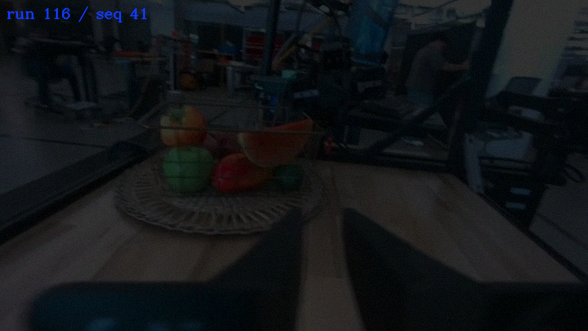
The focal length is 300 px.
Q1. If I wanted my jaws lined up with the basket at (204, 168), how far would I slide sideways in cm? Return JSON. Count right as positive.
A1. {"right_cm": -13.4}

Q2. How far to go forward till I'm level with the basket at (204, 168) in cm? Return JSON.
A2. {"estimate_cm": 27.6}

